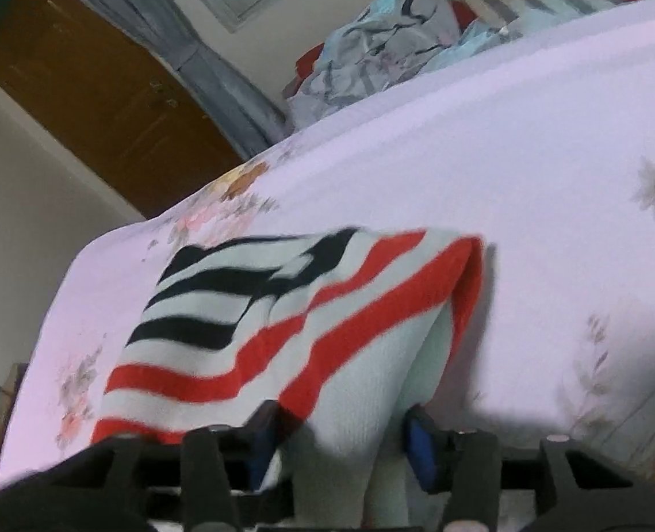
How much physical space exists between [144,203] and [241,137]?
33.56 inches

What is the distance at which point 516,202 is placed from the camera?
207mm

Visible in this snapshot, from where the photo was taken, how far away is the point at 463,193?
238 mm

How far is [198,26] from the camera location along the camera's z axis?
5.062 ft

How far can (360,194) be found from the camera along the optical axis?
0.994ft

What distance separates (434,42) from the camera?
1033mm

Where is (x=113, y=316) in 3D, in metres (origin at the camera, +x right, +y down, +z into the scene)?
(-0.245, 0.053, 0.446)

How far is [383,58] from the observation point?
1.05m

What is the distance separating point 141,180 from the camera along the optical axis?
83.36 inches

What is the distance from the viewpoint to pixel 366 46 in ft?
3.44

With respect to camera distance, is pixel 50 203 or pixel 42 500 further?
pixel 50 203

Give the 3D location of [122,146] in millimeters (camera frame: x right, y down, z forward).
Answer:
(-1042, -628, 1961)

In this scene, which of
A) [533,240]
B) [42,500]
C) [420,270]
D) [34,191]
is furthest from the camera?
[34,191]

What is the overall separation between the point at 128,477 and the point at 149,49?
1854 millimetres

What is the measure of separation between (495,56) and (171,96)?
172.2cm

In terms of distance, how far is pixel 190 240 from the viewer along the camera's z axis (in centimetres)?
44.5

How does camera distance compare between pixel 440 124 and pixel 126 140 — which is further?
pixel 126 140

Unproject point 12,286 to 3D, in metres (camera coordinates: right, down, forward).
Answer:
(-1.547, 0.052, 1.688)

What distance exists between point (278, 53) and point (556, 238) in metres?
1.71

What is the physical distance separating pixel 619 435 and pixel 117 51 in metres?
2.03

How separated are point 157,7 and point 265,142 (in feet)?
2.49

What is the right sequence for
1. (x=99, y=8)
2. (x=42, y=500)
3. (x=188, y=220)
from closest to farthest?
(x=42, y=500), (x=188, y=220), (x=99, y=8)

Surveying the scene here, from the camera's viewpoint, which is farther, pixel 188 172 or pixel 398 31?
pixel 188 172
